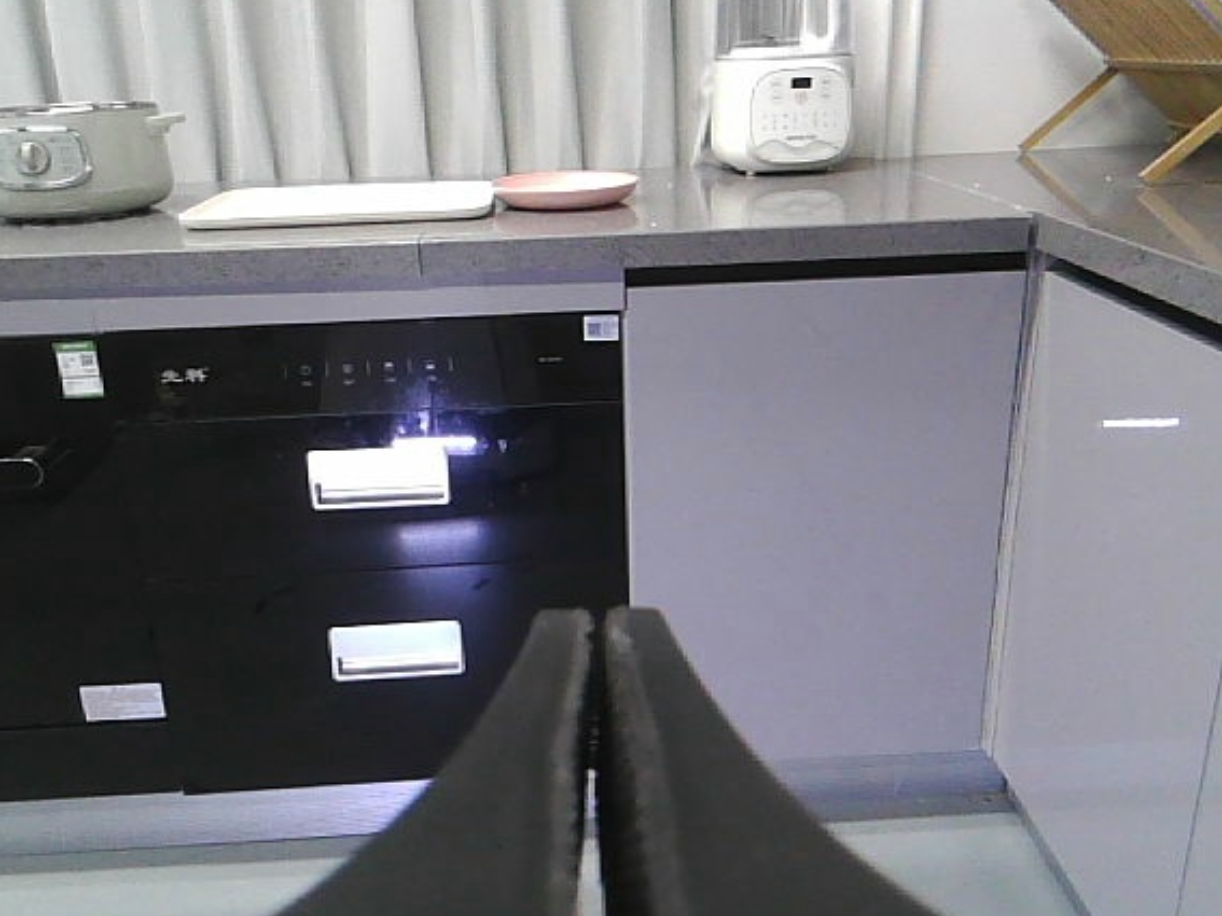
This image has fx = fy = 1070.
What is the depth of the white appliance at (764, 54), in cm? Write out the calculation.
Real span ≈ 19.4 cm
Edges: (718, 54), (850, 54)
Apparent span = 850 − 718 = 132 px
Distance from the camera = focal length × real span ÷ apparent span = 1070 × 19.4 ÷ 132 = 157.3 cm
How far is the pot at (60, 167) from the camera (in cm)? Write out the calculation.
Real span ≈ 13.8 cm
Edges: (58, 104), (62, 216)
Apparent span = √((62 − 58)² + (216 − 104)²) = 112 px
Distance from the camera = focal length × real span ÷ apparent span = 1070 × 13.8 ÷ 112 = 131.8 cm
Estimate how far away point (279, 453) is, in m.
1.270
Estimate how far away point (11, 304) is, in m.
1.190
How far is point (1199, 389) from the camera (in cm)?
91.7
